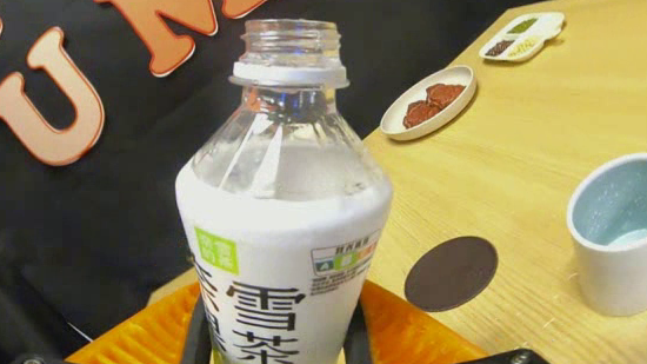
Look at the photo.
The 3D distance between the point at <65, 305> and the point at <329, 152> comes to 42.1 inches.
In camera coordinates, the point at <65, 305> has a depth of 32.2 inches.
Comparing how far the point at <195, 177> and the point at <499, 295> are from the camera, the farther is the point at <499, 295>.
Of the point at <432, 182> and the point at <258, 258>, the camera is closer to the point at <258, 258>.
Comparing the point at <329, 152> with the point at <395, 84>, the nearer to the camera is the point at <329, 152>.
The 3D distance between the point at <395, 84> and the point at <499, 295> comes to 24.8 inches.
